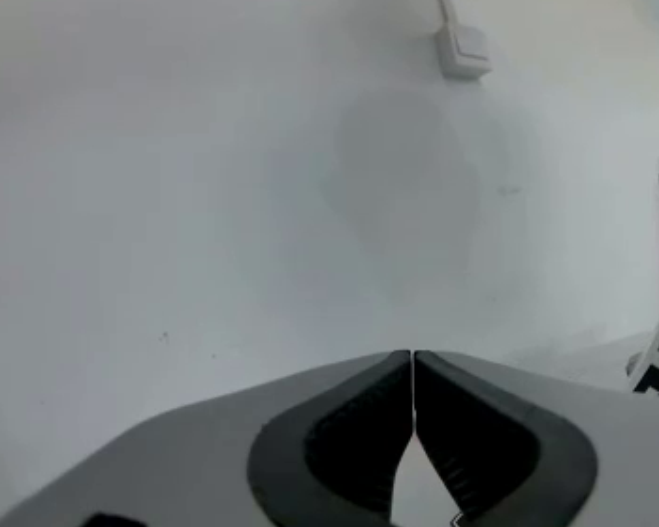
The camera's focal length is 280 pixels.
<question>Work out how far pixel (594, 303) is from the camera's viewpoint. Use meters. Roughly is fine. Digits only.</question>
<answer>0.52</answer>
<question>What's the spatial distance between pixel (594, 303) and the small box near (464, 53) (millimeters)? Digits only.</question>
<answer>670</answer>
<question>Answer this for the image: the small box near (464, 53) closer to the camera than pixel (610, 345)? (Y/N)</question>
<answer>Y</answer>
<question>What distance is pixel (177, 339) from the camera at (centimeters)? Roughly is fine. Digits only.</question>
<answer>37</answer>
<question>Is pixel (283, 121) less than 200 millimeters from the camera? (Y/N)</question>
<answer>N</answer>
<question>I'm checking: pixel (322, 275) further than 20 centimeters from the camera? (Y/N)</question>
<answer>Y</answer>
